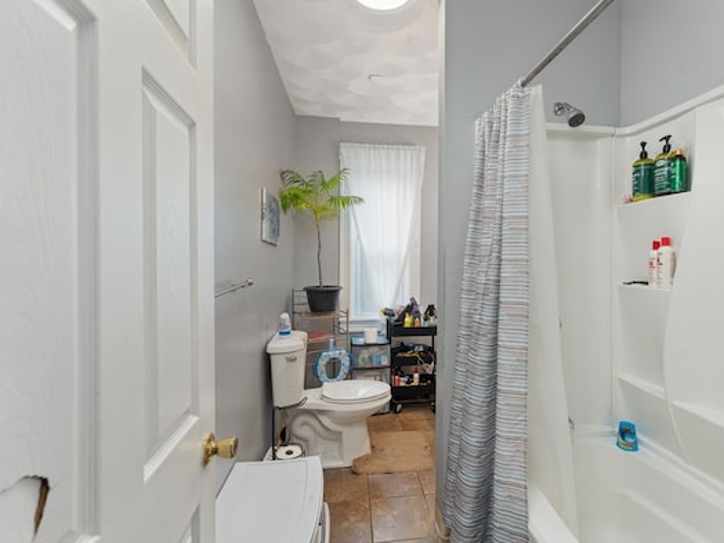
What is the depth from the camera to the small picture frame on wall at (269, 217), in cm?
217.6
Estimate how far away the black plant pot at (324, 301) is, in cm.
277.7
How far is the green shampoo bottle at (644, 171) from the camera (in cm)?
152.5
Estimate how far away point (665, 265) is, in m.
1.40
